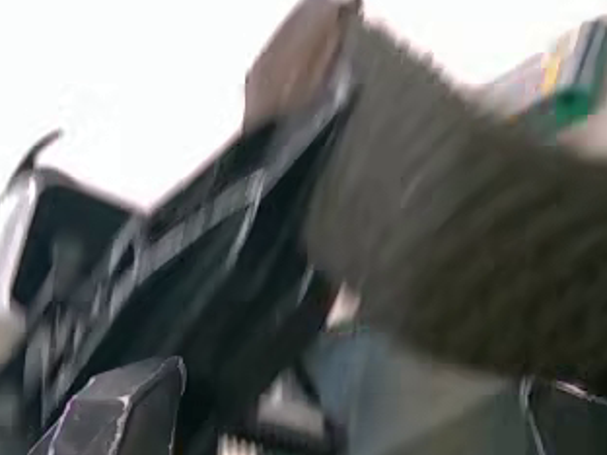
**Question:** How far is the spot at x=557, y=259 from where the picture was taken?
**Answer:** It's about 0.077 m away.

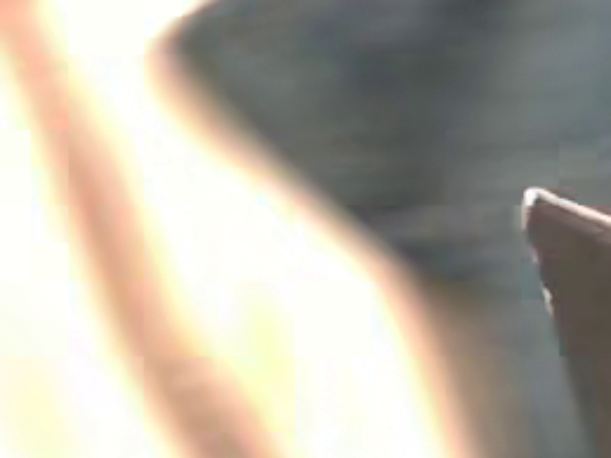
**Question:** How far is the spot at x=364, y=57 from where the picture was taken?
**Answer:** It's about 0.208 m away.

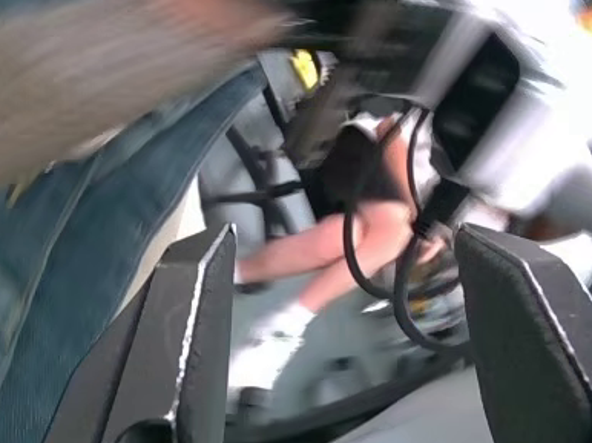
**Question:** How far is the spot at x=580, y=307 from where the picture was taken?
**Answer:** It's about 0.073 m away.

